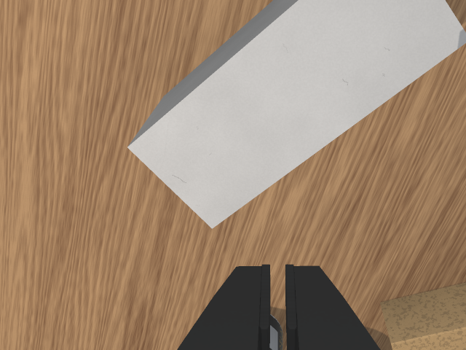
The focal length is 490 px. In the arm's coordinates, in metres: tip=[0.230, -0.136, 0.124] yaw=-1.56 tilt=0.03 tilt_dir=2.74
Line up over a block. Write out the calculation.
Block: at (287, 93)
Where the gripper would land: (279, 115)
Error right in the image ≈ 0.003 m
Error up in the image ≈ 0.009 m
Image right, in the arm's axes = (cos(yaw), sin(yaw)) = (cos(-1.56), sin(-1.56)) = (0.011, -1.000)
Image up, in the arm's axes = (-sin(yaw), cos(yaw)) = (1.000, 0.011)
Move = error right × image right + error up × image up = 0.003 × (0.011, -1.000) + 0.009 × (1.000, 0.011) = (0.009, -0.003) m
Target = tip + move = (0.230, -0.136) + (0.009, -0.003) = (0.239, -0.139) m
Distance to move = √(0.009² + (-0.003)²) = 0.009 m
Lined up before moving (within 0.02 m)? 0.009 < 0.02, so yes
